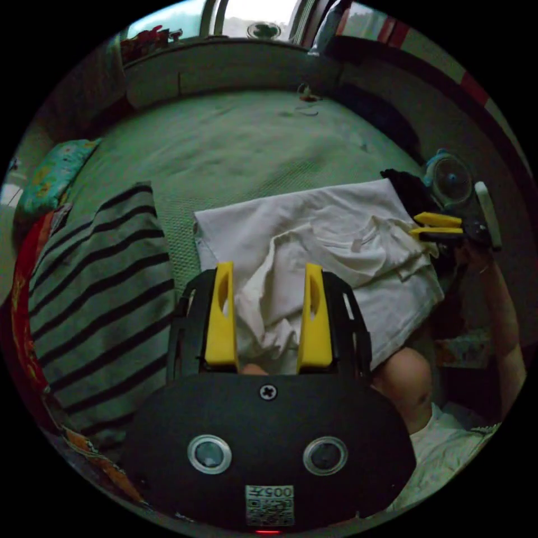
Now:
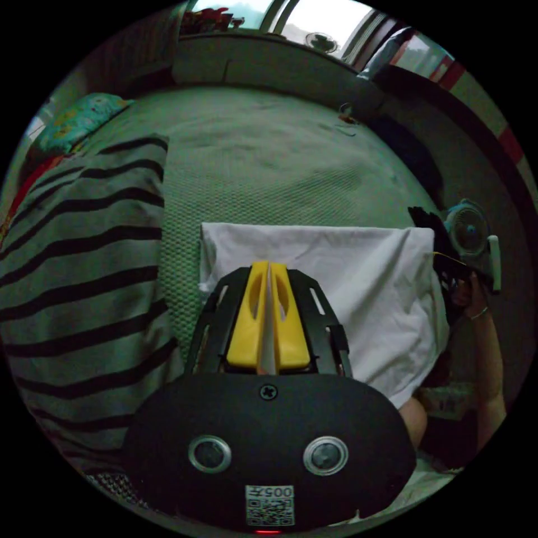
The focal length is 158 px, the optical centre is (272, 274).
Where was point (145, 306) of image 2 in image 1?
[172, 307]
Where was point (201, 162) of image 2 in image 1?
[182, 187]
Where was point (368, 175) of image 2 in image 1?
[335, 152]
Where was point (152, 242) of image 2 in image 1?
[164, 263]
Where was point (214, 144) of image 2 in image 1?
[188, 166]
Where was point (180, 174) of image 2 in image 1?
[168, 201]
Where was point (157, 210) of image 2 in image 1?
[161, 240]
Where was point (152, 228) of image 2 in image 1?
[161, 254]
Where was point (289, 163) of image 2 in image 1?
[255, 166]
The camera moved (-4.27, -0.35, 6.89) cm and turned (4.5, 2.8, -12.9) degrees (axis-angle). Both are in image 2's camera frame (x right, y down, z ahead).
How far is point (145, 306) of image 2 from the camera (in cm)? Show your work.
In image 1: (172, 307)
Lens distortion: too large to triangulate
Depth ≈ 12.5 cm
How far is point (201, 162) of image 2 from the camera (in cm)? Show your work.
In image 1: (182, 187)
Lens distortion: too large to triangulate
Depth ≈ 28.7 cm
